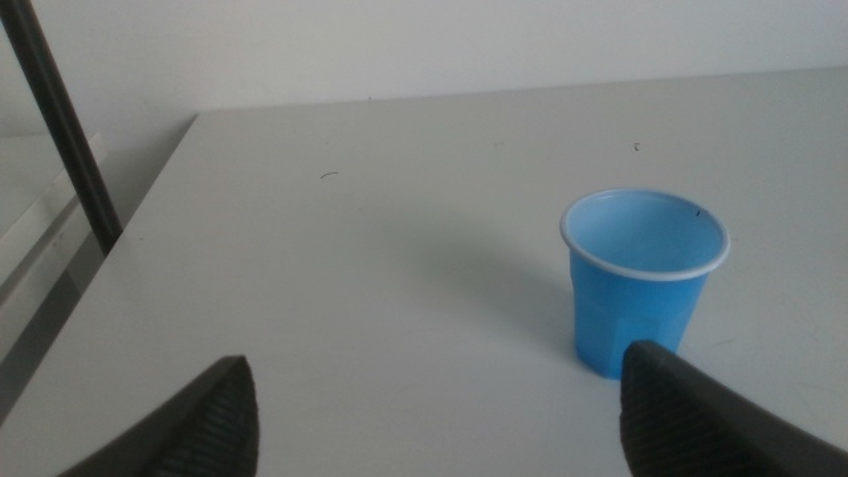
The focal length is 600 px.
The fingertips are 0.14 m off the table.
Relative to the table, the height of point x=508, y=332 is 0.00 m.
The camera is 0.24 m above the table.
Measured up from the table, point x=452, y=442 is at 0.00 m.
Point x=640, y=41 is 0.05 m above the table.
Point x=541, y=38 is 0.06 m above the table.
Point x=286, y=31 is 0.08 m above the table.
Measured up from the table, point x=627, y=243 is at 0.05 m.
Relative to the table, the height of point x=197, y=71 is 0.05 m.
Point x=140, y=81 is 0.04 m above the table.
